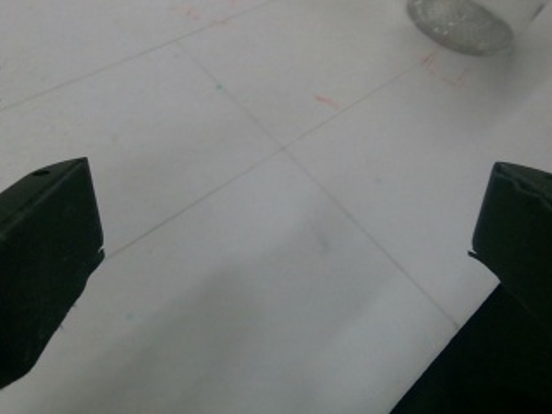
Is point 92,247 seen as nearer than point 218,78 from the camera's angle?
Yes

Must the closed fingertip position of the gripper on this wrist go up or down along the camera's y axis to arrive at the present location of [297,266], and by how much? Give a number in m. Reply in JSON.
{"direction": "down", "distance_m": 0.028}

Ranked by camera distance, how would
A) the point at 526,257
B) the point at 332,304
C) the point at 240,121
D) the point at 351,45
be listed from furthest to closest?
the point at 351,45 → the point at 240,121 → the point at 332,304 → the point at 526,257

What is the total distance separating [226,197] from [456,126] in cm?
13.1

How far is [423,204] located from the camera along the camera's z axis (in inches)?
6.90

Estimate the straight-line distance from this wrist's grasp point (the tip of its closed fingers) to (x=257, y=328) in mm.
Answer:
57

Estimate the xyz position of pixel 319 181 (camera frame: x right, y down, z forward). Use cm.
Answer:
(2.0, -1.1, 17.3)

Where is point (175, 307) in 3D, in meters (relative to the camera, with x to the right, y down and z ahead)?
(-0.037, 0.037, 0.136)

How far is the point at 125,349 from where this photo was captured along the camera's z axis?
126 mm

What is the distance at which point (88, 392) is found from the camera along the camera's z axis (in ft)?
0.387

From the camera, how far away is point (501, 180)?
7.3 cm

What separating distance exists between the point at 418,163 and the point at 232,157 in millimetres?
92

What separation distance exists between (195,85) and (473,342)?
171 millimetres

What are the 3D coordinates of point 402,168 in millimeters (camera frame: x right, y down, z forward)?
(61, -19, 184)

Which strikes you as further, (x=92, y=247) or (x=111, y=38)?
(x=111, y=38)

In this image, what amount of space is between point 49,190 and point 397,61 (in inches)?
8.31

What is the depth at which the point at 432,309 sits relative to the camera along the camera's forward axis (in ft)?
0.494

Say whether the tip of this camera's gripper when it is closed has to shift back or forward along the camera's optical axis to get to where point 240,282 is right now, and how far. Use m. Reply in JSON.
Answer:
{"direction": "forward", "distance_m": 0.036}

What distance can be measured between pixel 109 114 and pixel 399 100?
0.151m

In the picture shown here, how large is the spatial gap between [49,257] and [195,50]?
6.56 inches

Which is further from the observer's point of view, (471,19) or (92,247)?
(471,19)

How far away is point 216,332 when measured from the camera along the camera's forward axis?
0.438 ft

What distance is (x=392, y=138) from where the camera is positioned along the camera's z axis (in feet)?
0.631

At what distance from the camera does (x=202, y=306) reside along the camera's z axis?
0.450 ft

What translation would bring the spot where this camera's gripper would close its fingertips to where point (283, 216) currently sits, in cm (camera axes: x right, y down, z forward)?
(0.2, 0.9, 5.3)

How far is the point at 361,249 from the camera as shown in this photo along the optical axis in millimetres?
159

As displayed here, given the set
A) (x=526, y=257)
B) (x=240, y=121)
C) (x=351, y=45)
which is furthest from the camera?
(x=351, y=45)
